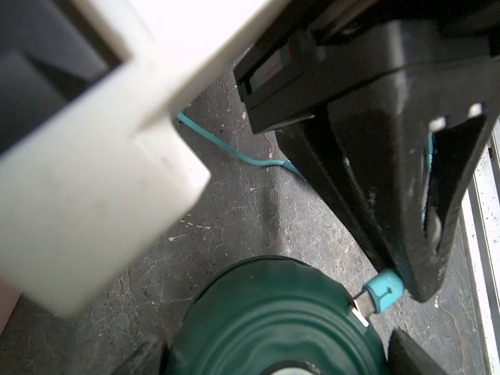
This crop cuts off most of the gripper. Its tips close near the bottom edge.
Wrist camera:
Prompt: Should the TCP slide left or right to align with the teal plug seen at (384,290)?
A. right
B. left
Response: A.

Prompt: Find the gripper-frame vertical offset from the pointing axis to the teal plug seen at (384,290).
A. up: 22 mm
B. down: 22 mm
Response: A.

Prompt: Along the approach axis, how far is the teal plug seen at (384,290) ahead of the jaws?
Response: 6 mm

